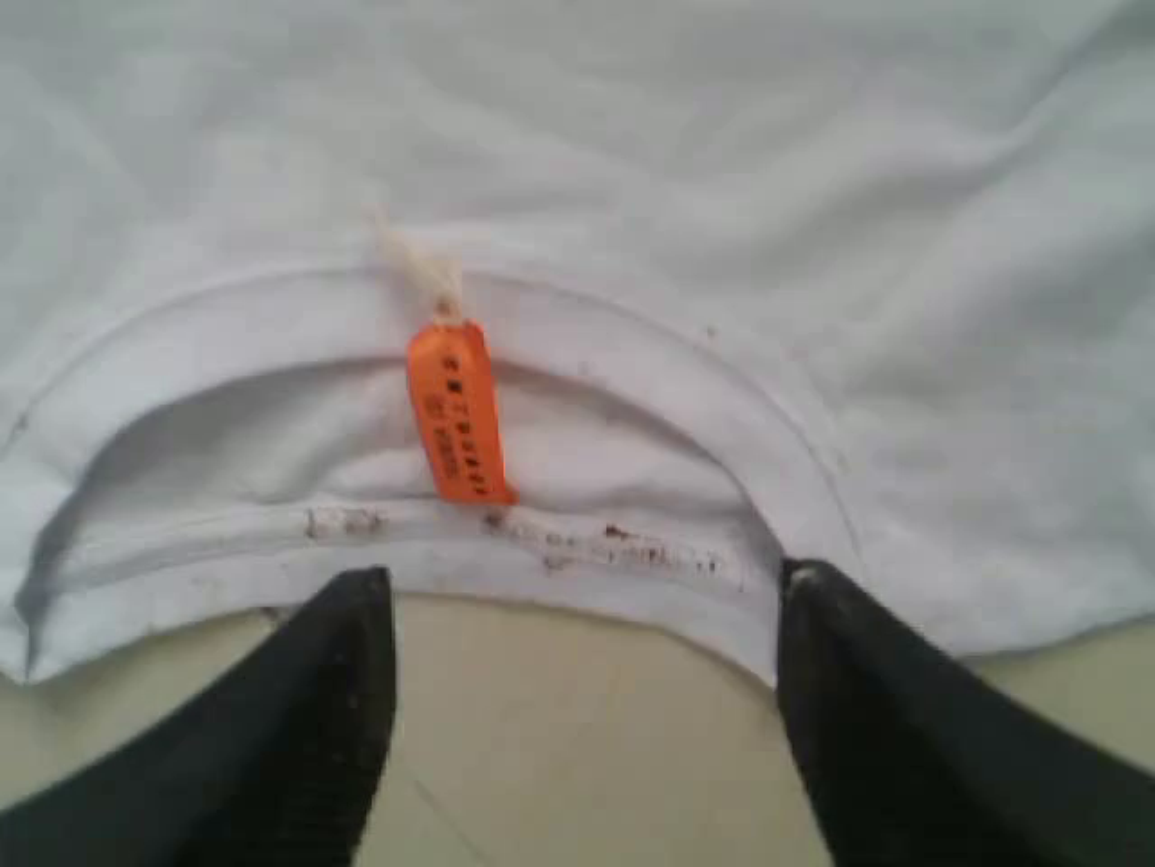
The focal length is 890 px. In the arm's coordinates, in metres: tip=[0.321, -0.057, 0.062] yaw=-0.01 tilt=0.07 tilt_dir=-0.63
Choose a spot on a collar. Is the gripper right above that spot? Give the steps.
Collar: at (542, 540)
Where the gripper would land: (561, 397)
Error right in the image ≈ -0.005 m
Error up in the image ≈ -0.034 m
Image right, in the arm's axes = (cos(yaw), sin(yaw)) = (cos(-0.01), sin(-0.01)) = (1.000, -0.010)
Image up, in the arm's axes = (-sin(yaw), cos(yaw)) = (0.010, 1.000)
Move = error right × image right + error up × image up = -0.005 × (1.000, -0.010) + (-0.034) × (0.010, 1.000) = (-0.005, -0.034) m
Target = tip + move = (0.321, -0.057) + (-0.005, -0.034) = (0.316, -0.091) m
Length of the move = √((-0.005)² + (-0.034)²) = 0.034 m
Lined up (within 0.02 m)? 0.034 ≥ 0.02, so no
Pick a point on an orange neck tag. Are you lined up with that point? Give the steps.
Orange neck tag: at (462, 414)
Where the gripper would land: (561, 397)
Error right in the image ≈ -0.020 m
Error up in the image ≈ 0.004 m
Image right, in the arm's axes = (cos(yaw), sin(yaw)) = (cos(-0.01), sin(-0.01)) = (1.000, -0.010)
Image up, in the arm's axes = (-sin(yaw), cos(yaw)) = (0.010, 1.000)
Move = error right × image right + error up × image up = -0.020 × (1.000, -0.010) + 0.004 × (0.010, 1.000) = (-0.020, 0.004) m
Target = tip + move = (0.321, -0.057) + (-0.020, 0.004) = (0.301, -0.053) m
Length of the move = √((-0.020)² + 0.004²) = 0.02040 m
Lined up (within 0.02 m)? 0.02040 ≥ 0.02, so no
